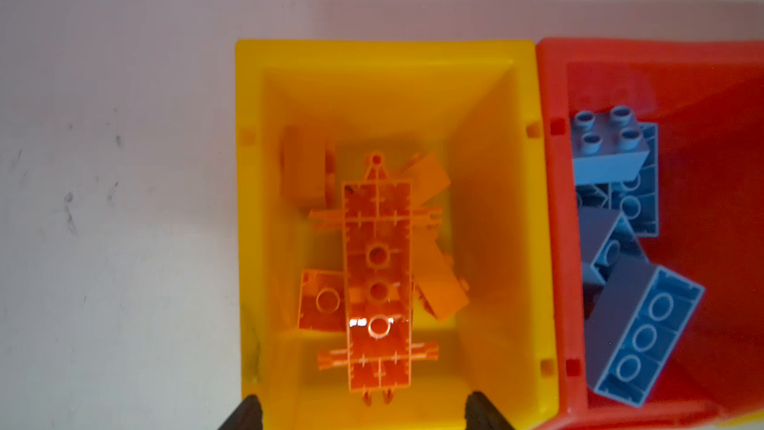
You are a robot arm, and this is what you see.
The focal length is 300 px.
Seen through the back of a slide of this image, which side holds the red container at (710, 90), left or right?
Left
In the image, which direction should the long jagged orange lego assembly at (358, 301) be nudged to increase its distance from the blue lego at (609, 142), left or right?
Left
Viewed from the camera, which direction does the long jagged orange lego assembly move if it trades places with the blue lego at (609, 142): left or right?
Right
If objects were handed over in order from the top of the image to the bottom, which of the long jagged orange lego assembly or the blue lego at (609, 142) would be handed over last?
The long jagged orange lego assembly
Cropping slivers off the image's lower edge, which object is lost sooner, the long jagged orange lego assembly or the blue lego at (609, 142)?
The long jagged orange lego assembly
Which vertical rule-of-thirds line is the red container at (710, 90) farther from: left or right?
Left
